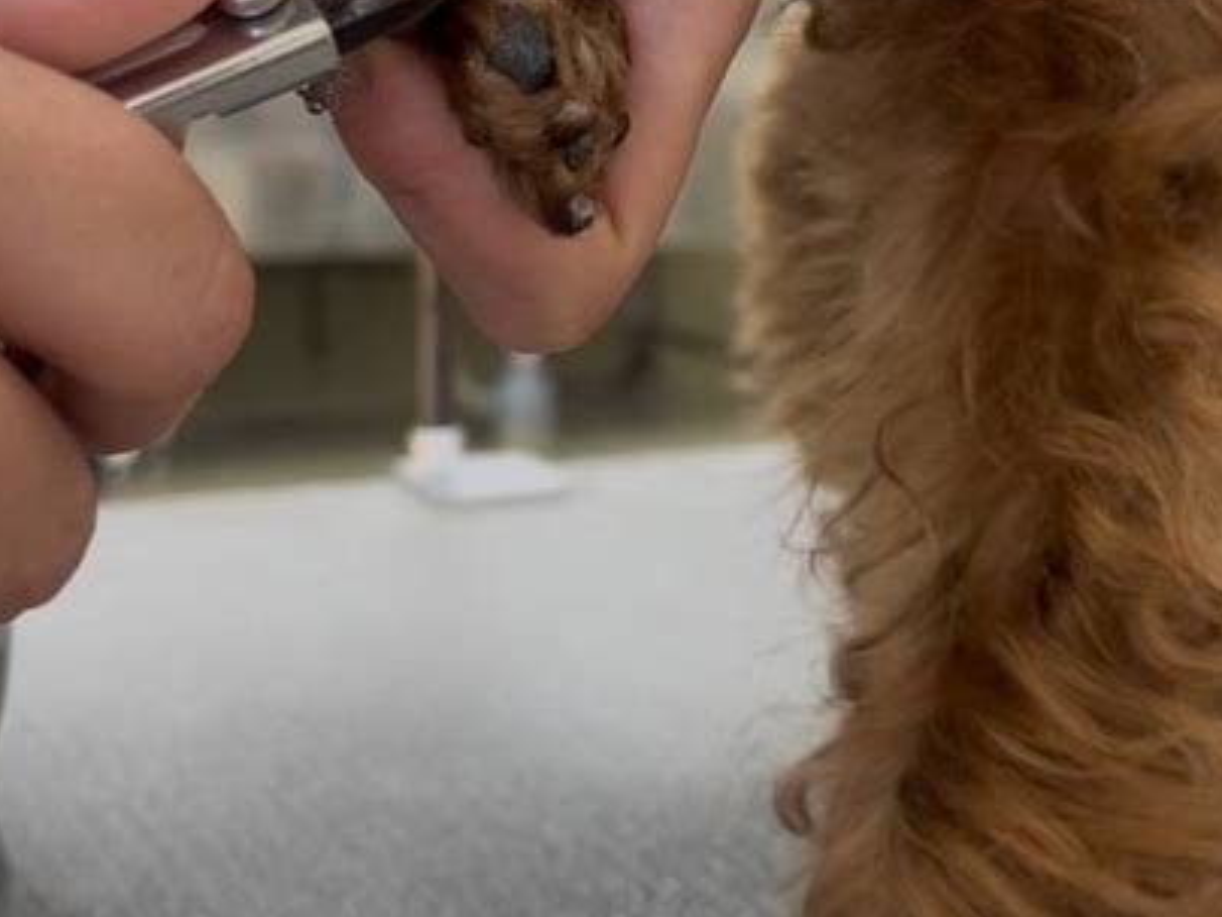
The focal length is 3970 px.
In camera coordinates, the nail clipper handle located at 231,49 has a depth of 586 mm.
